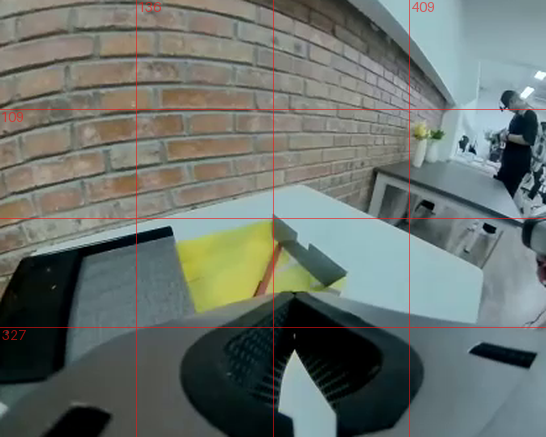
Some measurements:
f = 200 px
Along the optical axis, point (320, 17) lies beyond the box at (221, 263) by 9.9 cm.
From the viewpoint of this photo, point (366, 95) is 71.6 cm away.
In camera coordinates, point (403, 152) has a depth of 120.3 cm.
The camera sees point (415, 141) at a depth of 128.5 cm.
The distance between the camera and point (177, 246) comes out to 30.6 cm.
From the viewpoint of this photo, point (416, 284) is 29.2 cm away.
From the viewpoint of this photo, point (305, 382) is 18.3 cm away.
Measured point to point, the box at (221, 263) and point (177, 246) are 7.6 cm apart.
